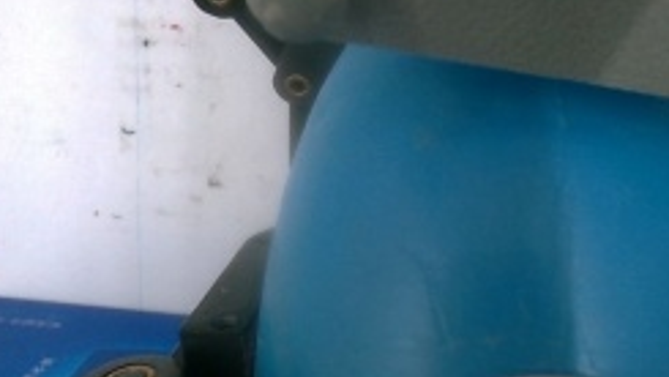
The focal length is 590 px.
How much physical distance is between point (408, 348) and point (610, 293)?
0.073 ft

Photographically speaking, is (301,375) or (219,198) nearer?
(301,375)

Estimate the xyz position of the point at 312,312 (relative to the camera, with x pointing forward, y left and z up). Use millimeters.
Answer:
(69, 2, -15)

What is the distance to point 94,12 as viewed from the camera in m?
0.311

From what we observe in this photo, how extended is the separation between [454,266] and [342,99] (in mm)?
26

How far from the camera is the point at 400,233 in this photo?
0.210 ft

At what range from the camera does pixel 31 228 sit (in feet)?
1.080

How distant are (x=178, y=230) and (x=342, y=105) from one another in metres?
0.264

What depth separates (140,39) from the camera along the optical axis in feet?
1.019

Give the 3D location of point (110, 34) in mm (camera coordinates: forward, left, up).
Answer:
(311, 109, 75)

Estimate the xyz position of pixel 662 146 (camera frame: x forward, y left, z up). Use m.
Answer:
(0.064, -0.037, 0.005)

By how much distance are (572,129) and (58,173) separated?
31.0 centimetres

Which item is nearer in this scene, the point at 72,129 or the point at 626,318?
the point at 626,318

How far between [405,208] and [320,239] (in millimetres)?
11

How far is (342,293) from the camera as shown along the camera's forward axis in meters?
0.066

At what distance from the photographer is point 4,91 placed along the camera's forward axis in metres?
0.320

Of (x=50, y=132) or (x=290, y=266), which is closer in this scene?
(x=290, y=266)

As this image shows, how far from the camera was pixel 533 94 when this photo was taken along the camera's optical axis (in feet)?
0.210

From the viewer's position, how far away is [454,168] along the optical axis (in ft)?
0.210

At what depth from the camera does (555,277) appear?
2.33 inches
